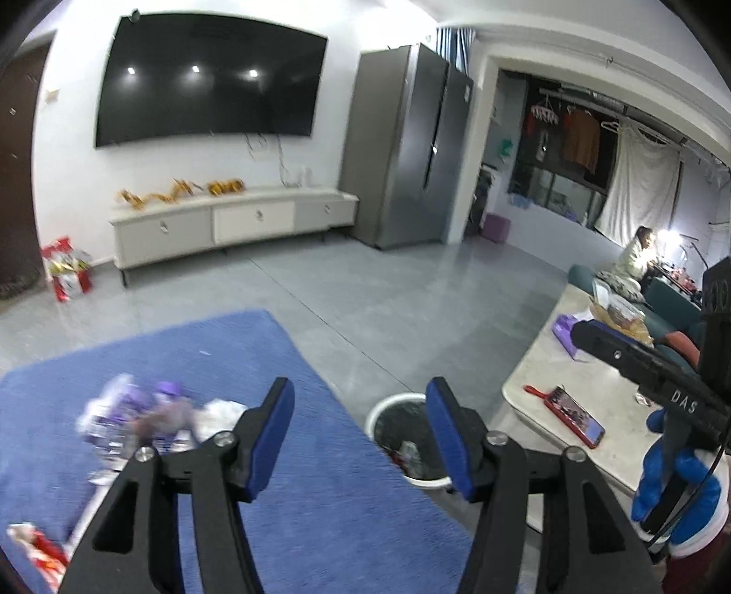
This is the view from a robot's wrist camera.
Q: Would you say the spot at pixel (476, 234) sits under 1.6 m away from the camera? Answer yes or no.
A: no
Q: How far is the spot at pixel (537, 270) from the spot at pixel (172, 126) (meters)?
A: Best guess: 3.61 m.
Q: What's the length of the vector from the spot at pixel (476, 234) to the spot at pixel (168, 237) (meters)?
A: Looks like 3.48 m.
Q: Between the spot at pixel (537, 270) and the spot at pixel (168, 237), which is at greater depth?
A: The spot at pixel (537, 270) is the farther one.
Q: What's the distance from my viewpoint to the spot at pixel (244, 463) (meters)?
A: Roughly 0.07 m from the viewpoint.
